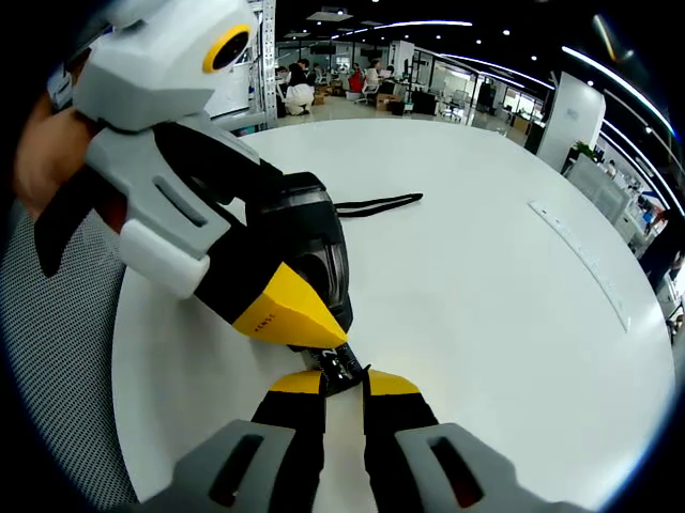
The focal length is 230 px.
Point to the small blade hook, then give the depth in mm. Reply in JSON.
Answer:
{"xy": [340, 367], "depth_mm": 115}

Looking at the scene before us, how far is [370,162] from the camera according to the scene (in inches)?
12.15

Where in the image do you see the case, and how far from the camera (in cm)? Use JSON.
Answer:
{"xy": [311, 241], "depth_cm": 9.3}

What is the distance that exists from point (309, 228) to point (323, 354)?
7.0 cm

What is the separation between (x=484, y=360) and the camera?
0.417 feet

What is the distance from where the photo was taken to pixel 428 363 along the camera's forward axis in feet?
0.420

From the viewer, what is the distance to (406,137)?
0.416 meters

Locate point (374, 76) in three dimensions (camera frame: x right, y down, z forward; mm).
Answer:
(548, -3633, 3225)

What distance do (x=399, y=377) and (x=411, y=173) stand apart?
0.279m

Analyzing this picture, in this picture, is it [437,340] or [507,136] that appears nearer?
[437,340]

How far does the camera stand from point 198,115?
0.314ft

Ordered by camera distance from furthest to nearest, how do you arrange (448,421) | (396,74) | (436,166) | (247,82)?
(396,74), (247,82), (436,166), (448,421)

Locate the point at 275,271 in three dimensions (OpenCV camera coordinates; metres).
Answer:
(-0.025, 0.003, 0.078)

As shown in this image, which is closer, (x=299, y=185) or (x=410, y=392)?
(x=410, y=392)

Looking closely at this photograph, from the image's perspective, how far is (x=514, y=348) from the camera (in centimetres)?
13.0

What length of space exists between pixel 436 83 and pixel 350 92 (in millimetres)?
2111

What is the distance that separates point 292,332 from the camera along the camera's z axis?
0.084 metres

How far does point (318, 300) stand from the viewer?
0.088 meters

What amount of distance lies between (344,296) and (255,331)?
4.8 centimetres
